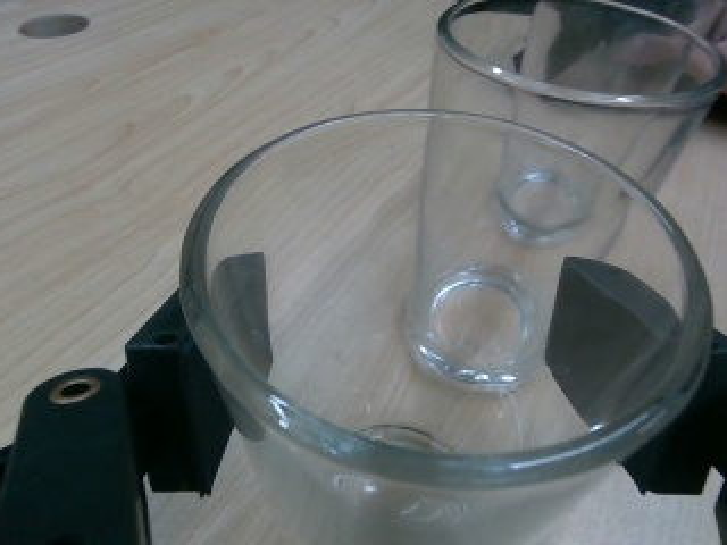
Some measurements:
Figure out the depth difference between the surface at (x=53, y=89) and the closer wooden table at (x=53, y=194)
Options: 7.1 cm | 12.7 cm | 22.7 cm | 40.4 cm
7.1 cm

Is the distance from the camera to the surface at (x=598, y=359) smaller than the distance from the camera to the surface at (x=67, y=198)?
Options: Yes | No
Yes

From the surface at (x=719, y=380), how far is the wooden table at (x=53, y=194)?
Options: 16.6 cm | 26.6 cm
26.6 cm

